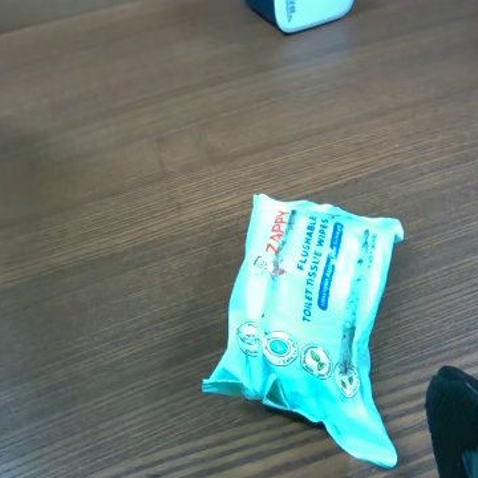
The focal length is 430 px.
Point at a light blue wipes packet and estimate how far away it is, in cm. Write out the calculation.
Pixel: (310, 283)
Edges: (302, 414), (356, 217)
Size in the image = √((356 − 302)² + (414 − 217)²) = 204 px
Physical size ≈ 9.2 cm
Distance from the camera = focal length × physical size ÷ size in the image = 430 × 9.2 ÷ 204 = 19.4 cm
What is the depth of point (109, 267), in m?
0.254
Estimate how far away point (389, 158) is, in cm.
28.8
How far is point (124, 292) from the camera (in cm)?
24.1
